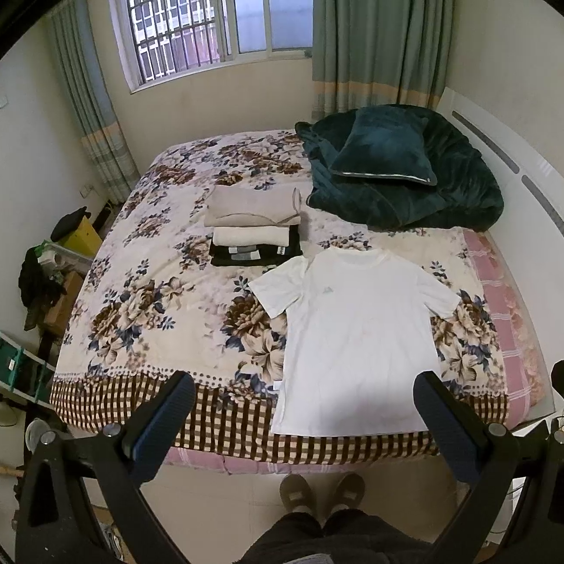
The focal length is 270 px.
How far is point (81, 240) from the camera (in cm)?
113.3
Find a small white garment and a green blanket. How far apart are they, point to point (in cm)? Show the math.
Small white garment: at (275, 235), depth ≈ 69.1 cm
Green blanket: at (465, 196), depth ≈ 74.3 cm
Difference in the image plane ≈ 65.7 cm
Depth difference = 74.3 - 69.1 = 5.2 cm
Distance = √(difference in the image plane² + depth difference²) = √(65.7² + 5.2²) = 65.9 cm
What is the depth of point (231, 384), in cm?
56.3
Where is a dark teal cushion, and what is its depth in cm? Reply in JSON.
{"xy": [383, 147], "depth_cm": 74.1}
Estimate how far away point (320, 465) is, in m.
0.491
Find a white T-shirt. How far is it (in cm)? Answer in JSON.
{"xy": [359, 337], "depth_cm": 62.1}
